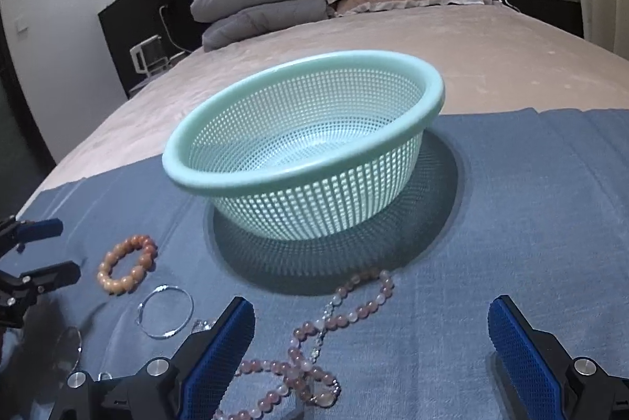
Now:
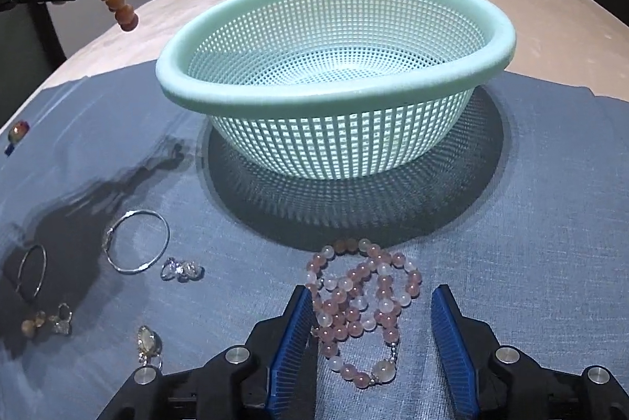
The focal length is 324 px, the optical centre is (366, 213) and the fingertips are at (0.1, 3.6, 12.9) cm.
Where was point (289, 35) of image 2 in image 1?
[266, 122]
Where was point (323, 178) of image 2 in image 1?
[313, 237]
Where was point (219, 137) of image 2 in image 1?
[222, 217]
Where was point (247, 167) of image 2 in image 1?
[249, 239]
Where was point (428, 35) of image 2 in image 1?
[377, 99]
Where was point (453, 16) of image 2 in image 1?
[394, 78]
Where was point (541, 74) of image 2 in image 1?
[487, 108]
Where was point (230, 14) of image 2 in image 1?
[212, 113]
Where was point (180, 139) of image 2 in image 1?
[189, 223]
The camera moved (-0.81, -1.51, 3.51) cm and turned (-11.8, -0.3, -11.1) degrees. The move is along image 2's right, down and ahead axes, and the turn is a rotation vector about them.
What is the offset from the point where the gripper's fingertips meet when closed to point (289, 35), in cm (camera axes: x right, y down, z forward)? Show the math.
In image 1: (266, 122)
Lens distortion: too large to triangulate
Depth ≈ 23.6 cm
Right of the camera ≈ -6.5 cm
Down from the camera ≈ -14.9 cm
From the fingertips = (right, down, depth) - fingertips = (-6.5, -14.9, 23.6) - (0.1, 3.6, 12.9) = (-6.6, -18.5, 10.7) cm
Between the fingers? no
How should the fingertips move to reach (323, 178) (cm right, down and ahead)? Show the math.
In image 1: (313, 237)
Lens distortion: small
Corrected for the turn = (313, 237) rotated by (11.8, 0.3, 11.1) degrees = (317, 160)
Shift in y = 160 - 178 = -18 px
Pixels from centre = 160 - 213 = -53 px
Depth = (focal length * move down - pixels from centre * move ahead) / shift = (324 * (-1.51) - (-53) * 3.51) / (-18) = (-489.24 - (-186.03)) / (-18) = -303.21 / (-18) = 16.8 cm
Right of the camera = (x - centre x) * depth / focal length = (323 - 366) * 16.8 / 324 = -2.2 cm
Down from the camera = (y - centre y) * depth / focal length = (178 - 213) * 16.8 / 324 = -1.8 cm
From the fingertips = (right, down, depth) - fingertips = (-2.2, -1.8, 16.8) - (0.1, 3.6, 12.9) = (-2.3, -5.4, 3.9) cm
Between the fingers? no
